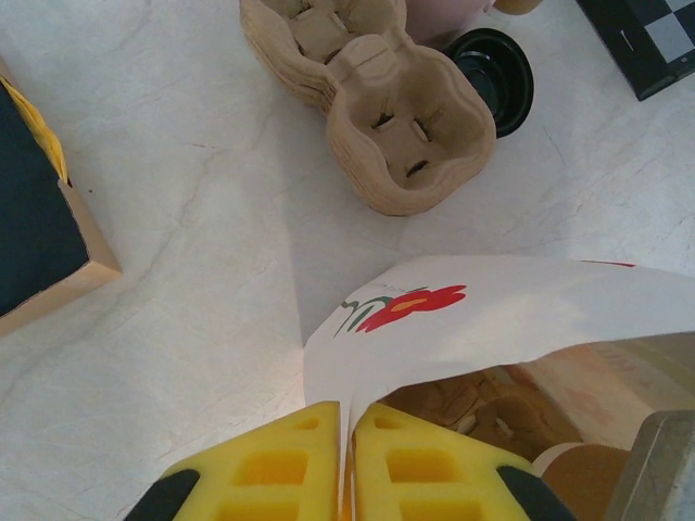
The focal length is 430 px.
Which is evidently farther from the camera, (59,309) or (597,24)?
(597,24)

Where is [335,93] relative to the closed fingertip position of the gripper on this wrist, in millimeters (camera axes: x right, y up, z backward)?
(-5, 151, -201)

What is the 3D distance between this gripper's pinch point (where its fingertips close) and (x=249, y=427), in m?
0.253

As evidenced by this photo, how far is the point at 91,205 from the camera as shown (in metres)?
0.325

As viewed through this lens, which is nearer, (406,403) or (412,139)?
(406,403)

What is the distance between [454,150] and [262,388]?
23.2 cm

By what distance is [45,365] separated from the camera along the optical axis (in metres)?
0.302

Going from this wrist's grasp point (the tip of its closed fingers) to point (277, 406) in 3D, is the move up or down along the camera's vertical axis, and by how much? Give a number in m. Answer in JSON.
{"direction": "down", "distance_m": 0.075}

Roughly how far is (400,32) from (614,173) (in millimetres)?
264

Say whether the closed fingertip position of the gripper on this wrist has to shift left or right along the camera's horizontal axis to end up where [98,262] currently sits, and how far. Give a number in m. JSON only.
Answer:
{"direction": "left", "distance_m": 0.160}

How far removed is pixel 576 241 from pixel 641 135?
14.3 centimetres

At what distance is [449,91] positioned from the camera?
30.5cm

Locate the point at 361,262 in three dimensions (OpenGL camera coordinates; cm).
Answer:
(1.6, 0.0, -35.5)

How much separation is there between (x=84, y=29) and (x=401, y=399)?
38.9 centimetres

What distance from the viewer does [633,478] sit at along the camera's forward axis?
3.97 inches

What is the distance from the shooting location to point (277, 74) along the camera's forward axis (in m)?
0.310

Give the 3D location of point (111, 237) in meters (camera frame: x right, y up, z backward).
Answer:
(-0.176, 0.019, -0.323)

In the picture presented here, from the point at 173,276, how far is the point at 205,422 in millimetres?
113

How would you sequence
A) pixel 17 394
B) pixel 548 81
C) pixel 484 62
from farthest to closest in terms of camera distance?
pixel 548 81, pixel 484 62, pixel 17 394

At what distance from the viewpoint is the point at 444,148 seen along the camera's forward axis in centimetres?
32.8

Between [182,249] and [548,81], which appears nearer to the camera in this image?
[182,249]

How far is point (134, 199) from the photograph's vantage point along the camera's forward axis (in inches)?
13.04

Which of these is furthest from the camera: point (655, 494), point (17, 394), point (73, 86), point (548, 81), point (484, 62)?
point (548, 81)

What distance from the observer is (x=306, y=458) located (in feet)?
0.223

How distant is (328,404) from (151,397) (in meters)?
0.272

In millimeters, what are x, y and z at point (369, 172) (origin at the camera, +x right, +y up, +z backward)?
(19, 59, -282)

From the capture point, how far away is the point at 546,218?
0.394m
